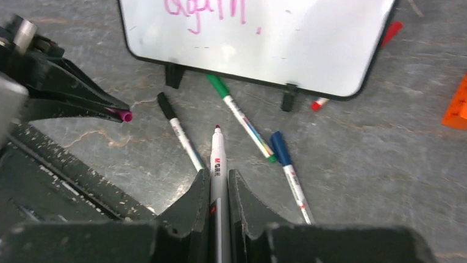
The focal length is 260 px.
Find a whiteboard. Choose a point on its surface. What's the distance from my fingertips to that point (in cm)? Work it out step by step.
Where the fingertips would meet: pixel (221, 174), depth ≈ 14.9 cm
Whiteboard: pixel (301, 41), depth ≈ 26.7 cm
Forward = object depth − fingertip depth = 26.7 − 14.9 = 11.8 cm
Right of the fingertips ≈ 8.0 cm
Down from the fingertips ≈ -12.2 cm
Distance = √(forward² + right² + down²) = √(11.8² + 8.0² + (-12.2)²) = 18.8 cm
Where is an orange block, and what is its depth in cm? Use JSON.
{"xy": [464, 113], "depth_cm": 25.3}
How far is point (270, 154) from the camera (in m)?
0.306
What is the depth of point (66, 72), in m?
0.211
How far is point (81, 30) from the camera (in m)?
0.411
